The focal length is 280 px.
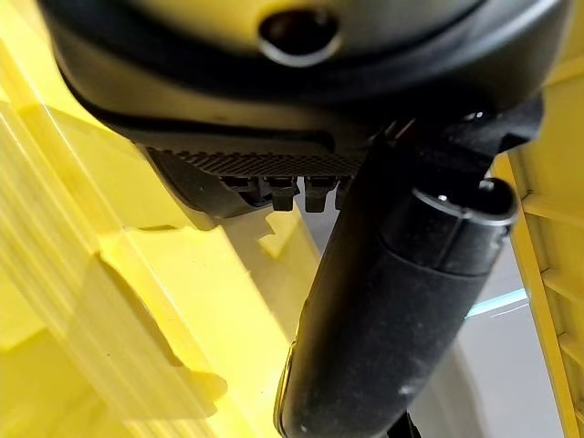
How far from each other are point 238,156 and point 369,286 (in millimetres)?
49

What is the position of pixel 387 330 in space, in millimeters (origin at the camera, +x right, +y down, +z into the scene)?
(19, 24, 66)

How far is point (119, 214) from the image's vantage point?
108 millimetres

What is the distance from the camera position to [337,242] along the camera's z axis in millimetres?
71

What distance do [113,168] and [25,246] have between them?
4.7 cm

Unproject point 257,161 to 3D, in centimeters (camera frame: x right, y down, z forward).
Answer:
(-1.3, -1.9, 7.8)

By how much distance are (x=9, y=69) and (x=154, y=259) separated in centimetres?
8.4

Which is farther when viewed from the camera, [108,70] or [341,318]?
[341,318]

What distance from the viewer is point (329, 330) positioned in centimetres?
7.4

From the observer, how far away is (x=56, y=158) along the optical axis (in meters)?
0.10

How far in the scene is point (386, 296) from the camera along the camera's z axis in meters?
0.06

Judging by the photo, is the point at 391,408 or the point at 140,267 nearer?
the point at 391,408

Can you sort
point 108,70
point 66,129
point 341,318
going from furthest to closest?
point 66,129 > point 341,318 > point 108,70

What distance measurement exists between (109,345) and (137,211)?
60 mm

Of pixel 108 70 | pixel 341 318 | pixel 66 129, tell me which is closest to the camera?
pixel 108 70

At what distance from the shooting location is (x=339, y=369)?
74 millimetres

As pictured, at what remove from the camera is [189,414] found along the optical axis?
0.413 feet

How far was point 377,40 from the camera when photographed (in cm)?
4.6

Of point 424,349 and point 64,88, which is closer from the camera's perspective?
point 424,349

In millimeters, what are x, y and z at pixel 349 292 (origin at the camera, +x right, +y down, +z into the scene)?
(11, 15, 68)

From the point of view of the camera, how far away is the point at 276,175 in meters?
0.09

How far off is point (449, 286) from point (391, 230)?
0.056 ft

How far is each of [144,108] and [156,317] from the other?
0.303ft
